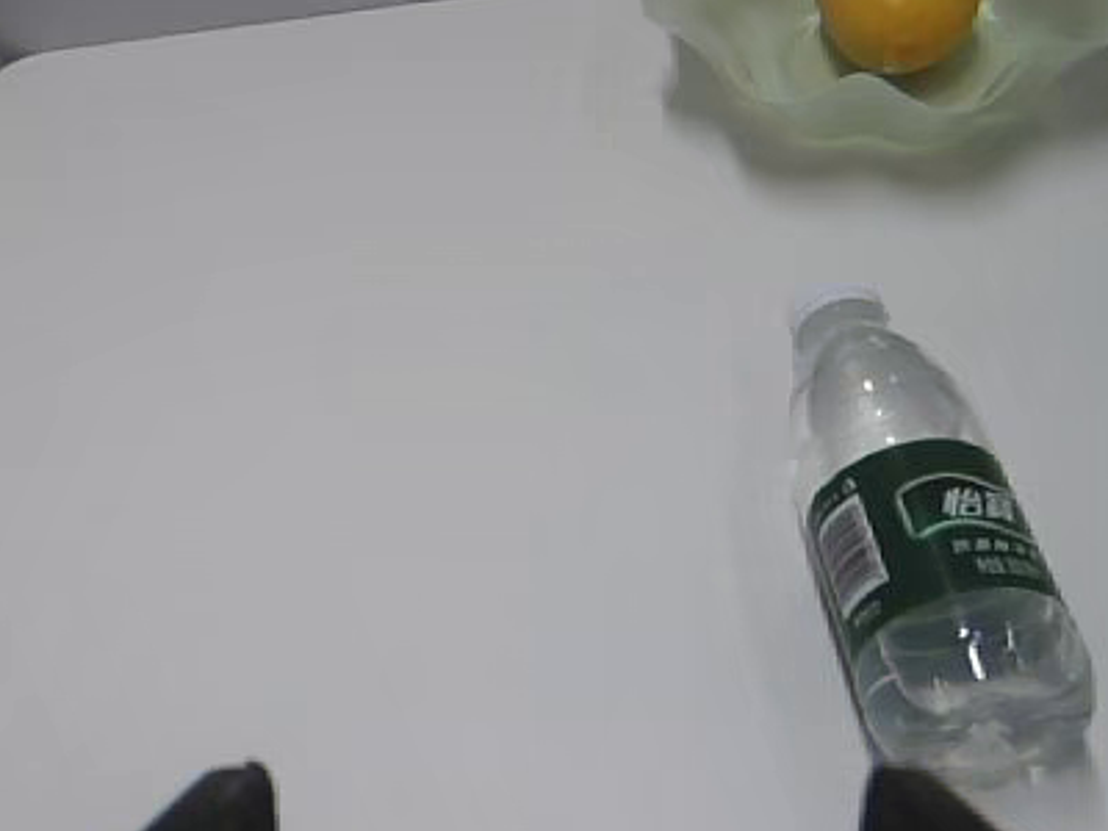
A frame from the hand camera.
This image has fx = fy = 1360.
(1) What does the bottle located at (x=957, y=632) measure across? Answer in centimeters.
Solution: 5.7 cm
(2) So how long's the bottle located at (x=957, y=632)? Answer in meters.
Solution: 0.165 m
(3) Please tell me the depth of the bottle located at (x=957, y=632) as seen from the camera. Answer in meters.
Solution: 0.353 m
